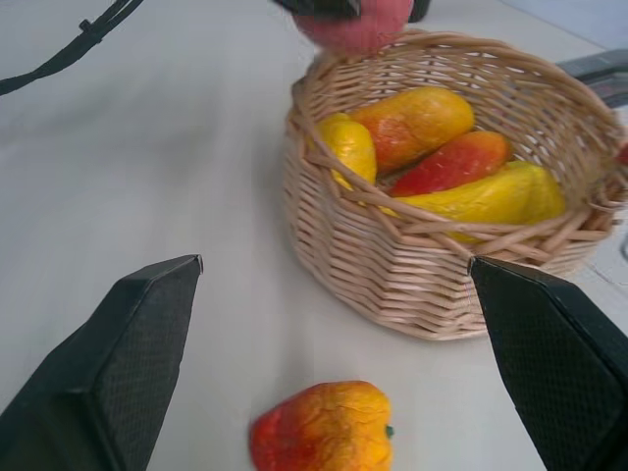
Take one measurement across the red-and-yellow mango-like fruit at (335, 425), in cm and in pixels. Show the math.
Physical size ≈ 6.7 cm
Edges: (251, 425), (389, 425)
Size in the image = 389 - 251 = 138 px
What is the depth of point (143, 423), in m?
0.07
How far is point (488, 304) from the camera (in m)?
0.09
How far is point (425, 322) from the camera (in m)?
0.23
